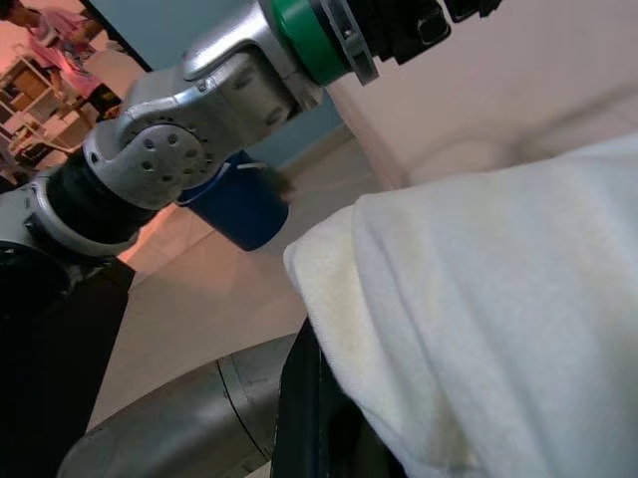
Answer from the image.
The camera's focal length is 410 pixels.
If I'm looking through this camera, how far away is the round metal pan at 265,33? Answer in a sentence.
I can't answer that: there isn't a round metal pan in the photo.
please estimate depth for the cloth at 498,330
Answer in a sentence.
The depth is 5.7 centimeters.
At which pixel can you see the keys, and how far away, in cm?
I can't find the keys in this picture.
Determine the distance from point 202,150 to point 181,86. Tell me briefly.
Approximately 3.5 centimeters.
